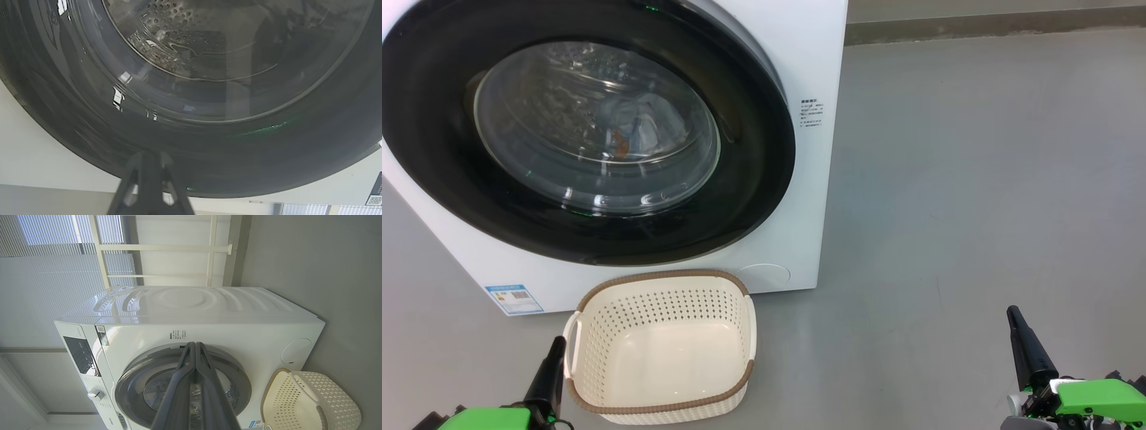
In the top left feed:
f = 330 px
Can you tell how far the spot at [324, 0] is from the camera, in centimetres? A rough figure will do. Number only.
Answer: 33
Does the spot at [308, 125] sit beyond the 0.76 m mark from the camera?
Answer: No.
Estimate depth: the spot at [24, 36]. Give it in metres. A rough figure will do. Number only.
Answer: 0.32
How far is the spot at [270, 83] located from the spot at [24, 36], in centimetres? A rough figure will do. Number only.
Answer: 27
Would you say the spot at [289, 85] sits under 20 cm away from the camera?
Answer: No.
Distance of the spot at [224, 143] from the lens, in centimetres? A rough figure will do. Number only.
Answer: 39
